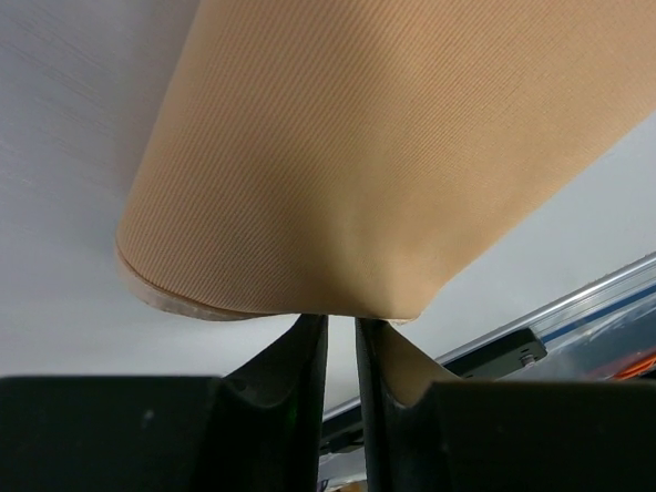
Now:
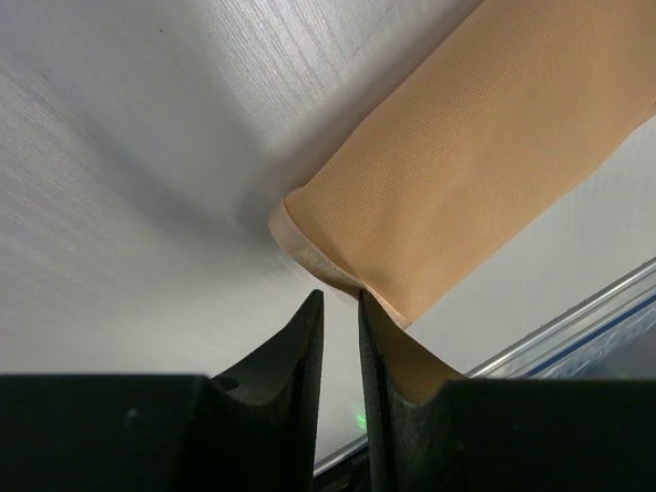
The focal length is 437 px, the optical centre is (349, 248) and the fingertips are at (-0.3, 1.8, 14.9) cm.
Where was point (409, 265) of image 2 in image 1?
[379, 268]
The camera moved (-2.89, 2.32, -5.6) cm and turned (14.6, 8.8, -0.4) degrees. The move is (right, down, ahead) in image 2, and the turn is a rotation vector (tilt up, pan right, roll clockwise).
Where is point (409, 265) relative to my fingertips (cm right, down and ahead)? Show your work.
Same point in image 1: (379, 268)
Lens distortion: small
Corrected for the turn = (379, 268) rotated by (-14.6, -8.8, 0.4) degrees = (311, 384)
Disparity in y = 384 − 265 = 119 px
Pixels from centre = 384 − 248 = 136 px
Depth = (focal length × move down − pixels from centre × move ahead) / disparity = (437 × 2.32 − 136 × (-5.6)) / 119 = (1013.84 − (-761.6)) / 119 = 1775.44 / 119 = 14.9 cm
Right of the camera = (x − centre x) × depth / focal length = (409 − 349) × 14.9 / 437 = 2.0 cm
Down from the camera = (y − centre y) × depth / focal length = (265 − 248) × 14.9 / 437 = 0.6 cm
From the fingertips = (right, down, depth) − fingertips = (2.0, 0.6, 14.9) − (-0.3, 1.8, 14.9) = (2.3, -1.2, 0.0) cm
If I closed now, would that point be between the fingertips? maybe
